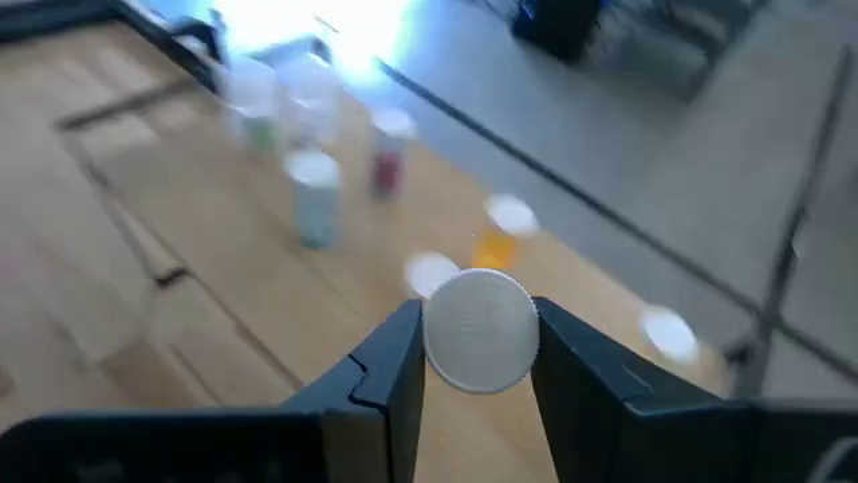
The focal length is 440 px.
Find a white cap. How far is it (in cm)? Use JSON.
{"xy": [480, 319], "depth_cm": 9.3}
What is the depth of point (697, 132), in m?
2.42
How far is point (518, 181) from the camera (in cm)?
188.5
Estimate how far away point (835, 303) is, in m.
1.79
